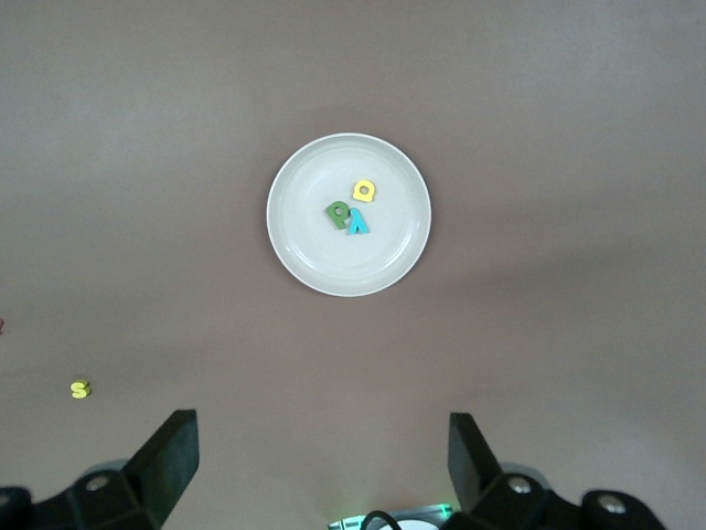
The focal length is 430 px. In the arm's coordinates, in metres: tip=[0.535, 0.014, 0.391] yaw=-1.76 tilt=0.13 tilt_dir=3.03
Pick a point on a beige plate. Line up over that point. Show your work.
Beige plate: at (321, 257)
Going straight down, the gripper lands at: (340, 239)
Gap right in the image ≈ -0.025 m
Gap up in the image ≈ -0.022 m
Image right, in the arm's axes = (cos(yaw), sin(yaw)) = (cos(-1.76), sin(-1.76)) = (-0.188, -0.982)
Image up, in the arm's axes = (-sin(yaw), cos(yaw)) = (0.982, -0.188)
Move = gap right × image right + gap up × image up = -0.025 × (-0.188, -0.982) + (-0.022) × (0.982, -0.188) = (-0.017, 0.029) m
Goal = tip + move = (0.535, 0.014) + (-0.017, 0.029) = (0.518, 0.043) m
Distance to move = √((-0.017)² + 0.029²) = 0.034 m
Lined up to begin with (within 0.02 m)? 0.034 ≥ 0.02, so no
